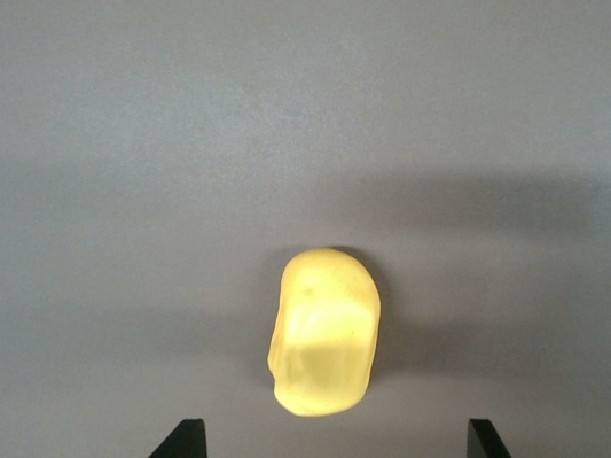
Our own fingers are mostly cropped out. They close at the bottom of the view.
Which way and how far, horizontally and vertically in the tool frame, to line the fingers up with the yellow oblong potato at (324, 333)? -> 9 millimetres to the left, 32 millimetres up
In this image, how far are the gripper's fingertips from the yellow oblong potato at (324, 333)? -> Roughly 63 millimetres
